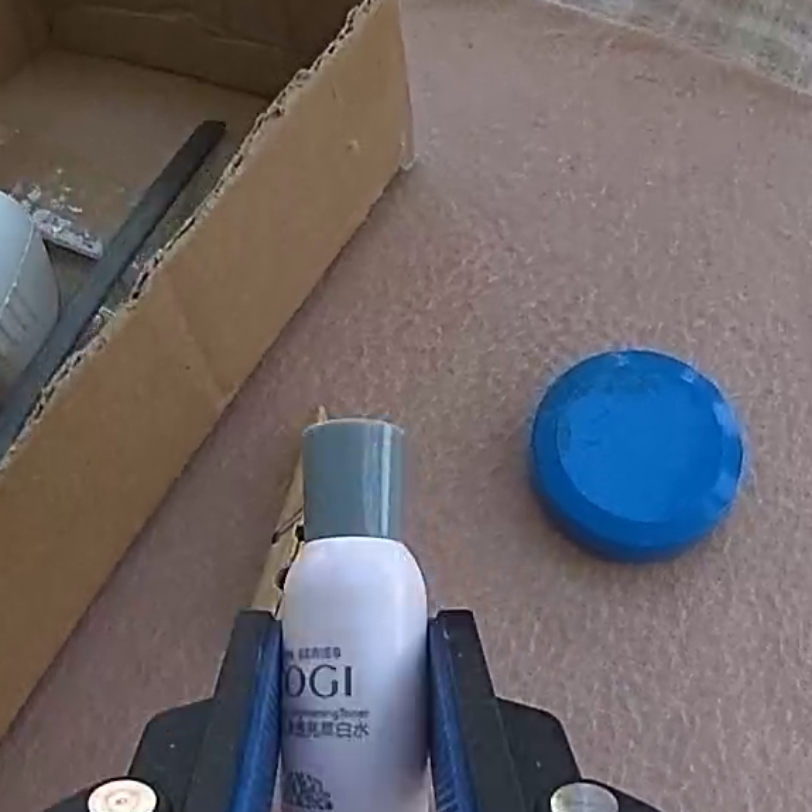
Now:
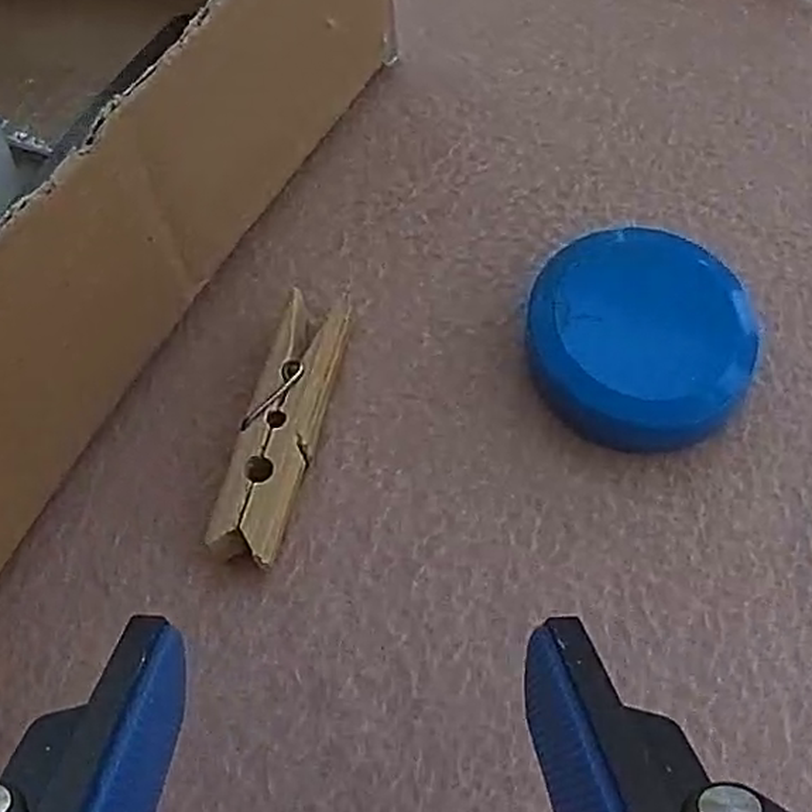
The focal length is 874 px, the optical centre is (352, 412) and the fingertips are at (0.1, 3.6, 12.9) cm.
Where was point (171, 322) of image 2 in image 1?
[203, 434]
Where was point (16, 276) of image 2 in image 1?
[73, 423]
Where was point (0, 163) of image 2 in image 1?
[40, 270]
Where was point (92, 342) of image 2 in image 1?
[136, 465]
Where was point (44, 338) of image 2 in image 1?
[95, 468]
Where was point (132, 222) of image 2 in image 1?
[171, 356]
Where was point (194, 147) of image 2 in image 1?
[227, 277]
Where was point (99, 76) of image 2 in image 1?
[130, 179]
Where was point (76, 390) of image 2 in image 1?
[121, 506]
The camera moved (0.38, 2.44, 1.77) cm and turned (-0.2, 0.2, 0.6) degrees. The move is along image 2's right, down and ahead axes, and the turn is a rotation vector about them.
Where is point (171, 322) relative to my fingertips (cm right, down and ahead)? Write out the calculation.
Match in image 1: (203, 434)
Lens distortion: small
Corrected for the turn = (203, 434) rotated by (0.2, -0.2, -0.6) degrees = (200, 433)
Parallax in y = 433 - 322 = 111 px
Pixels from centre = 433 - 412 = 21 px
Depth = (focal length * move down - pixels from centre * move ahead) / parallax = (874 * 2.44 - 21 * 1.77) / 111 = (2132.56 - 37.17) / 111 = 2095.39 / 111 = 18.9 cm
Right of the camera = (x - centre x) * depth / focal length = (171 - 352) * 18.9 / 874 = -3.9 cm
Down from the camera = (y - centre y) * depth / focal length = (322 - 412) * 18.9 / 874 = -1.9 cm
From the fingertips = (right, down, depth) - fingertips = (-3.9, -1.9, 18.9) - (0.1, 3.6, 12.9) = (-4.0, -5.5, 6.0) cm
Between the fingers? no
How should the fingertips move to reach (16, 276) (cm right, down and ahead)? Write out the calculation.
Match in image 1: (73, 423)
Lens distortion: significant, but it mostly cancels in the depth
Corrected for the turn = (73, 423) rotated by (0.2, -0.2, -0.6) degrees = (70, 423)
Parallax in y = 423 - 276 = 147 px
Pixels from centre = 423 - 412 = 11 px
Depth = (focal length * move down - pixels from centre * move ahead) / parallax = (874 * 2.44 - 11 * 1.77) / 147 = (2132.56 - 19.47) / 147 = 2113.09 / 147 = 14.4 cm
Right of the camera ≈ -5.9 cm
Down from the camera ≈ -2.4 cm
From the fingertips = (right, down, depth) - fingertips = (-5.9, -2.4, 14.4) - (0.1, 3.6, 12.9) = (-6.0, -6.0, 1.5) cm
Between the fingers? no
